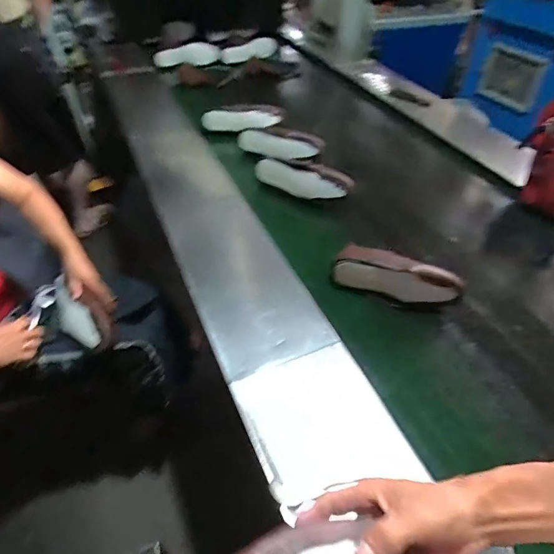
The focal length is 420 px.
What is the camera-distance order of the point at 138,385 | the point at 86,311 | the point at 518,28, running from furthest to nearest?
1. the point at 518,28
2. the point at 138,385
3. the point at 86,311

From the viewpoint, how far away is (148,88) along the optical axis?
5.428ft

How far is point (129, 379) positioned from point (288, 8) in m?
2.092

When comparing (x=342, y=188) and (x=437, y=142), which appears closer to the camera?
(x=342, y=188)

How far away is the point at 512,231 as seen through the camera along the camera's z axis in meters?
1.102

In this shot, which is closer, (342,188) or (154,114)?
(342,188)

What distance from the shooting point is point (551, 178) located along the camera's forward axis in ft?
3.595

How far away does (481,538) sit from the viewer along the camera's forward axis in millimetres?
352

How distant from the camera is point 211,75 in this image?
1.609 meters

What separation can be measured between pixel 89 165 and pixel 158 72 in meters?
0.692

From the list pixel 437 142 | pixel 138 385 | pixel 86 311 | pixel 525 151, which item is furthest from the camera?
pixel 437 142

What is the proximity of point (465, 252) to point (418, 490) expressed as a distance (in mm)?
876

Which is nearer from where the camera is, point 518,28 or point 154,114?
point 154,114

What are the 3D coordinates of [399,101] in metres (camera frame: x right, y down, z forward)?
(0.456, -0.654, 1.548)

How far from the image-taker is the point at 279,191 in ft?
3.855

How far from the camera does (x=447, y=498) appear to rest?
0.350m

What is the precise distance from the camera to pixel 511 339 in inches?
33.54

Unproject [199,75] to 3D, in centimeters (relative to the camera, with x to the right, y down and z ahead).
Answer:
(-30.0, -77.9, 160.6)

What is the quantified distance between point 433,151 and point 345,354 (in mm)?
892

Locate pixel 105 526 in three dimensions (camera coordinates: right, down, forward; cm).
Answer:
(-47.7, 69.3, 115.3)

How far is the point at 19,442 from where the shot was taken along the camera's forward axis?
1.124 m

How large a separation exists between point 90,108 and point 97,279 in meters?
1.529

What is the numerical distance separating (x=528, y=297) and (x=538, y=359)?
0.187 meters
